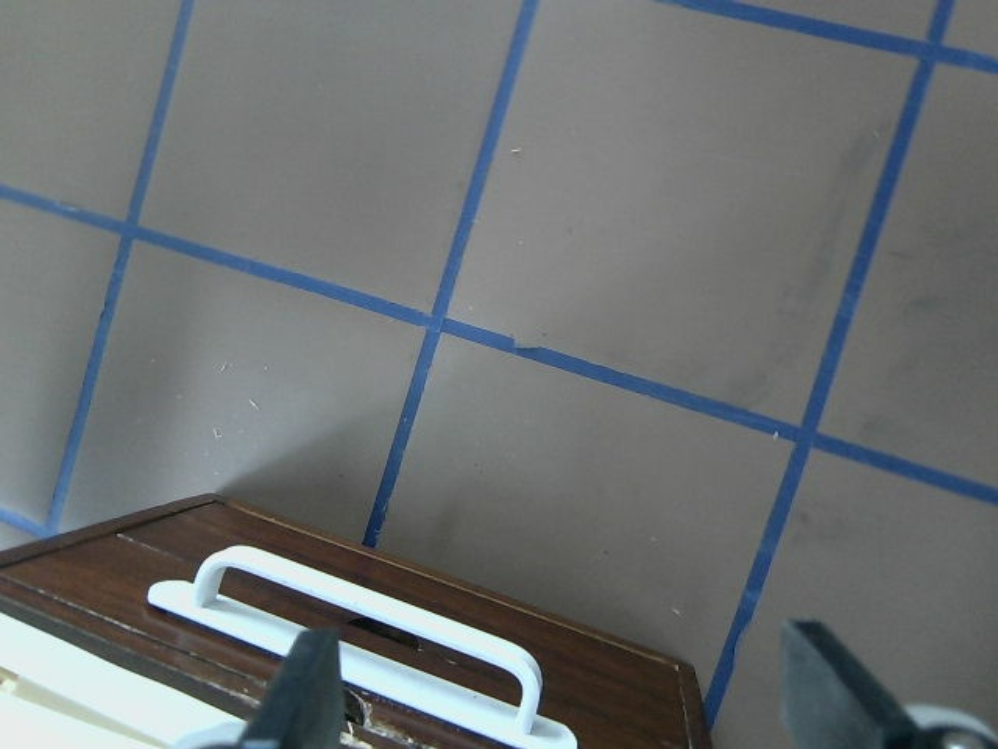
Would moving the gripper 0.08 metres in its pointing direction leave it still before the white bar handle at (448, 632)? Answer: yes
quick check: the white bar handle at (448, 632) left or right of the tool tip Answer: left
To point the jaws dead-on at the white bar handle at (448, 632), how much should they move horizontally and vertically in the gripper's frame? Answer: left 0.037 metres, then down 0.071 metres
